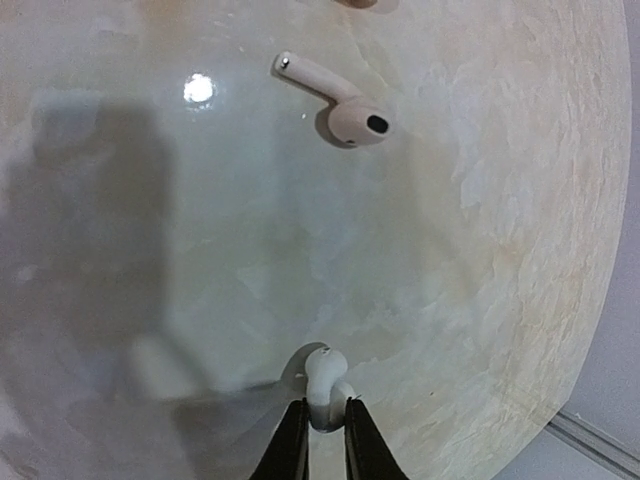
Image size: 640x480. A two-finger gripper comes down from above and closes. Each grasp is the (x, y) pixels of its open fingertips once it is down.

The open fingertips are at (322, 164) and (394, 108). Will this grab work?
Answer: Yes

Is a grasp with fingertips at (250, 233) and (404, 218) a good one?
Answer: No

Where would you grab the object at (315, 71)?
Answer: [[285, 100], [394, 125]]

